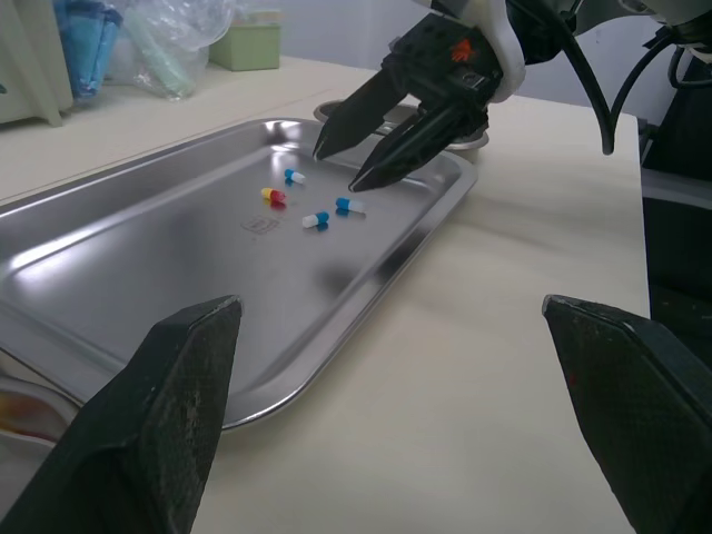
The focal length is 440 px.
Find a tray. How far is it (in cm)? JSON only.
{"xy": [107, 255], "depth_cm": 25.5}
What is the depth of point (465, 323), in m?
0.22
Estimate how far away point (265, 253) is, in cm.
26.9
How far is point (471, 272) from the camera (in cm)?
26.2
